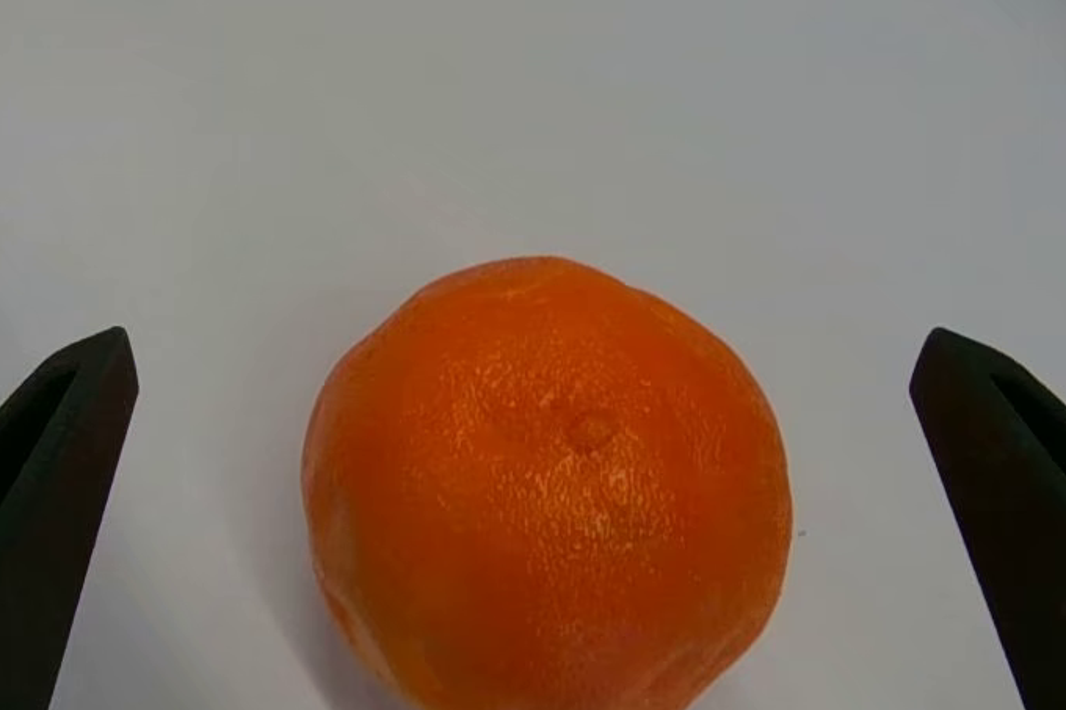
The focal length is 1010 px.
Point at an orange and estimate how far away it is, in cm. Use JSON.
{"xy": [546, 458], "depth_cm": 13.9}
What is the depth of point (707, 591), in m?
0.144
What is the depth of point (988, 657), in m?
0.203
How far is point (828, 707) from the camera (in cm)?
19.5
